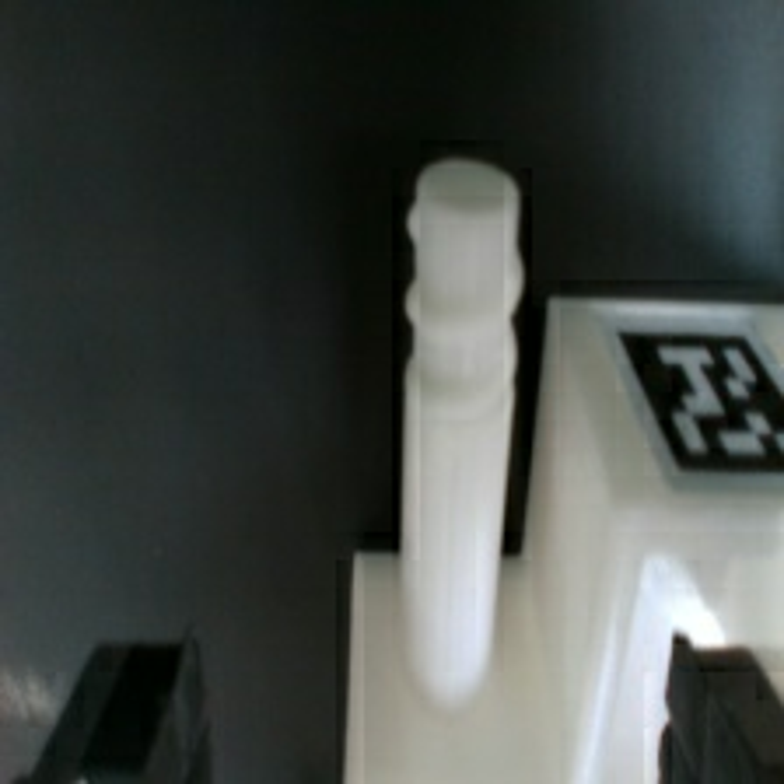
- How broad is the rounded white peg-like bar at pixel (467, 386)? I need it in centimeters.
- I'd say 1.5cm.
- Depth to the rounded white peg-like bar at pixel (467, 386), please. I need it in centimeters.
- Looks like 7.1cm.
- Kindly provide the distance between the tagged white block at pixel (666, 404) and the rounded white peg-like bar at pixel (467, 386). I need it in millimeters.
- They're about 28mm apart.
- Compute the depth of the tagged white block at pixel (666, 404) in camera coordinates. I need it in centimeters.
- Its depth is about 7.6cm.
